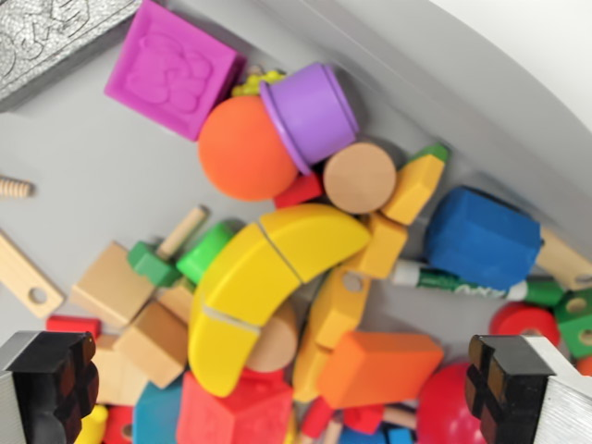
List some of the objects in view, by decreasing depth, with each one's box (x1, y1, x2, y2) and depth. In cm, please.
1. red block: [301, 397, 336, 438]; 36.1 cm
2. wooden cube: [92, 334, 148, 406]; 35.0 cm
3. red block: [46, 315, 101, 340]; 34.8 cm
4. red block: [343, 404, 385, 435]; 34.2 cm
5. green marker: [390, 260, 564, 306]; 33.2 cm
6. wooden cube: [71, 242, 154, 327]; 32.5 cm
7. blue block: [132, 377, 182, 444]; 32.2 cm
8. wooden cube: [114, 302, 188, 388]; 31.9 cm
9. red block: [177, 372, 292, 444]; 30.9 cm
10. orange block: [317, 332, 444, 409]; 29.6 cm
11. red block: [274, 173, 324, 209]; 29.1 cm
12. blue block: [425, 187, 542, 290]; 28.6 cm
13. silver embossed metal box: [0, 0, 142, 112]; 27.3 cm
14. yellow toy banana: [189, 204, 370, 397]; 26.9 cm
15. magenta square block: [105, 0, 245, 141]; 25.4 cm
16. orange ball: [198, 96, 298, 201]; 25.0 cm
17. purple plastic cup: [260, 63, 359, 175]; 24.9 cm

